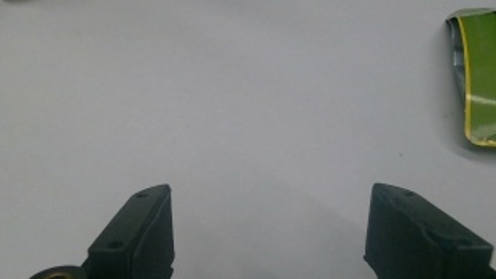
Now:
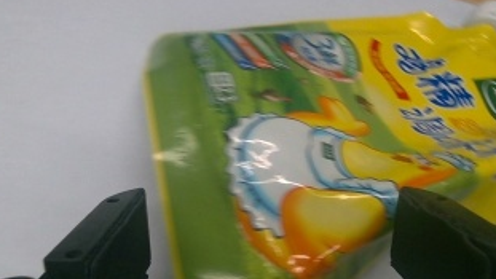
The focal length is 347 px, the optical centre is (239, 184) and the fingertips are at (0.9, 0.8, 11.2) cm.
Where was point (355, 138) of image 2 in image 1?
out of view
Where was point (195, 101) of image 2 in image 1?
out of view
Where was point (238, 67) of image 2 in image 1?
out of view
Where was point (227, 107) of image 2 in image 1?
out of view
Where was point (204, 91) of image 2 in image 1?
out of view
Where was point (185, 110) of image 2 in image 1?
[488, 31]
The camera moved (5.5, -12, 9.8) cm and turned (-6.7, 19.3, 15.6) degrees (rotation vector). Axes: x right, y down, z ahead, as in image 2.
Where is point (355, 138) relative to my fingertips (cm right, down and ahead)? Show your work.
Match in image 1: out of view, so can't triangulate
Estimated depth ≈ 10.0 cm
Right of the camera = (x - centre x) · depth / focal length = (355 - 239) · 10.0 / 347 = 3.3 cm
Down from the camera = (y - centre y) · depth / focal length = (138 - 184) · 10.0 / 347 = -1.3 cm
From the fingertips = (right, down, depth) - fingertips = (3.3, -1.3, 10.0) - (0.9, 0.8, 11.2) = (2.4, -2.1, -1.2) cm
Between the fingers? no
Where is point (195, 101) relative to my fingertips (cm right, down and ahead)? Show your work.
Match in image 1: out of view, so can't triangulate
Estimated depth ≈ 12.0 cm
Right of the camera = (x - centre x) · depth / focal length = (195 - 239) · 12.0 / 347 = -1.5 cm
Down from the camera = (y - centre y) · depth / focal length = (101 - 184) · 12.0 / 347 = -2.9 cm
From the fingertips = (right, down, depth) - fingertips = (-1.5, -2.9, 12.0) - (0.9, 0.8, 11.2) = (-2.4, -3.7, 0.8) cm
Between the fingers? no
